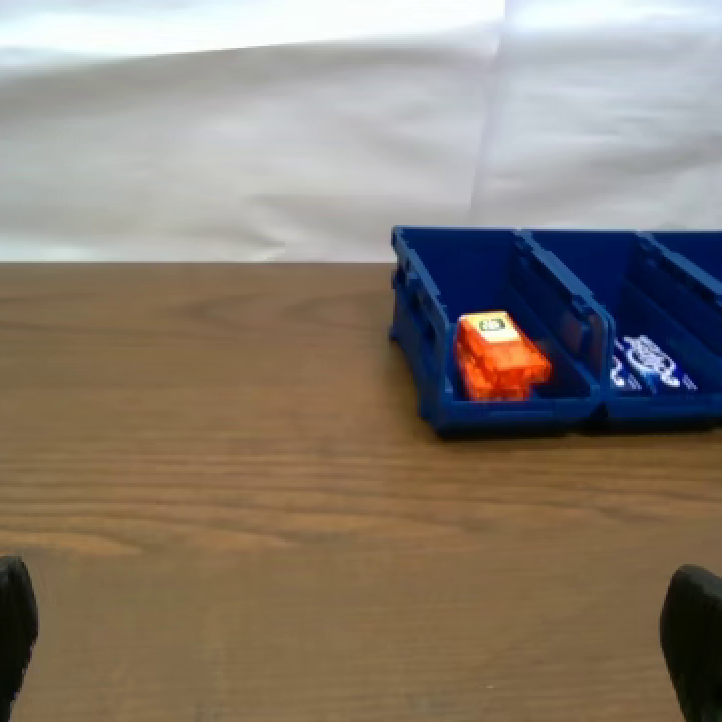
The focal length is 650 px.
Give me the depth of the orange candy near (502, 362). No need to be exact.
roughly 40 centimetres
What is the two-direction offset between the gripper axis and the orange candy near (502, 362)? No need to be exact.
8 centimetres right / 10 centimetres down
